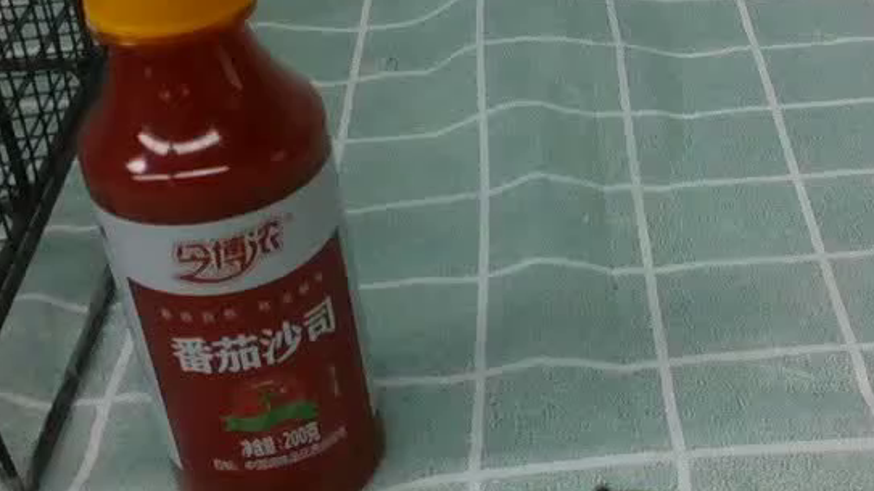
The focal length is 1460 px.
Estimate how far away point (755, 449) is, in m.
0.346
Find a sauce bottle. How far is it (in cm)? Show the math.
Position in the image: (205, 140)
Edges: (83, 166), (317, 97)
Size in pixels = sqrt((317 - 83)^2 + (166 - 97)^2) = 244 px
Real size ≈ 4.9 cm
Depth = focal length * real size / size in pixels = 1460 * 4.9 / 244 = 29.3 cm
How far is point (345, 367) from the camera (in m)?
0.327
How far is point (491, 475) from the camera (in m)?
0.344
